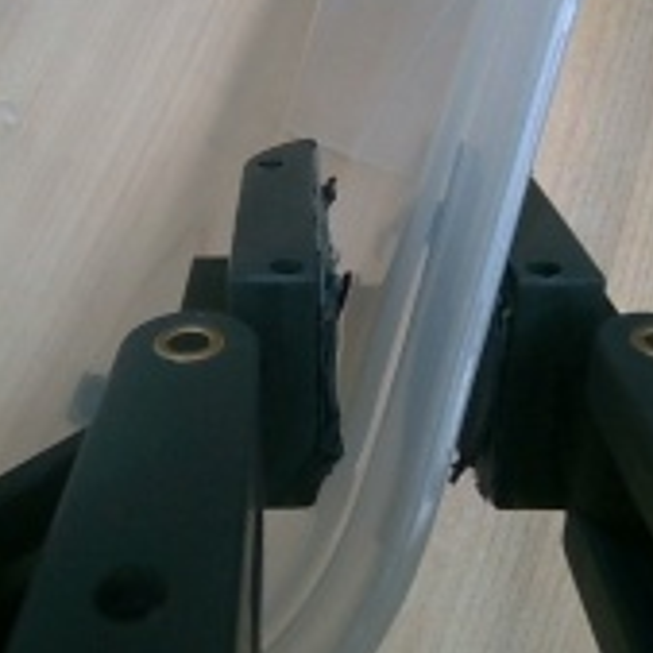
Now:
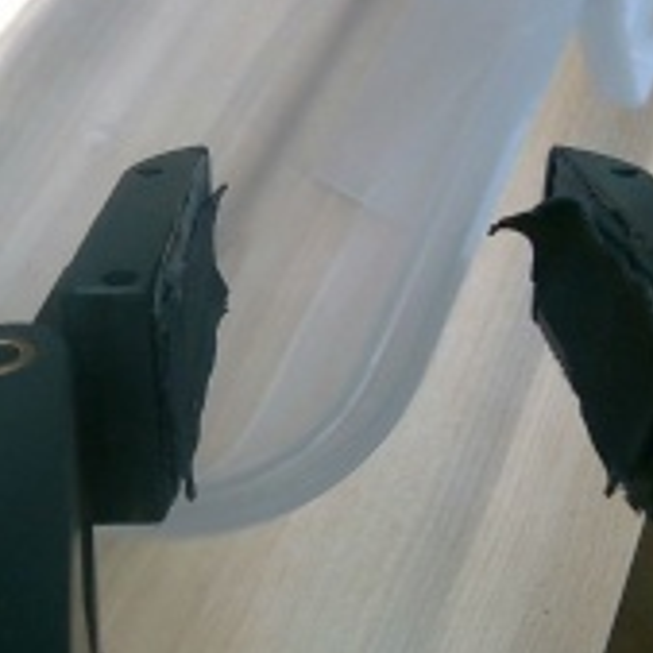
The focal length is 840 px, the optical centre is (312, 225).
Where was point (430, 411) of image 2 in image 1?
hidden
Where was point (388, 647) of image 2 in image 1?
out of view
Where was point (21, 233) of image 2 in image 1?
out of view
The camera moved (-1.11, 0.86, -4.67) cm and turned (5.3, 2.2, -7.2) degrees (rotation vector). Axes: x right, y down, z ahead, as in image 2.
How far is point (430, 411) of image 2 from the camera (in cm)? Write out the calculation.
Match in image 1: hidden, so can't triangulate
Estimated depth ~ 21.2 cm
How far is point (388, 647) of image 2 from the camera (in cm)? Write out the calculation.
Match in image 1: out of view, so can't triangulate
Estimated depth ~ 19.1 cm
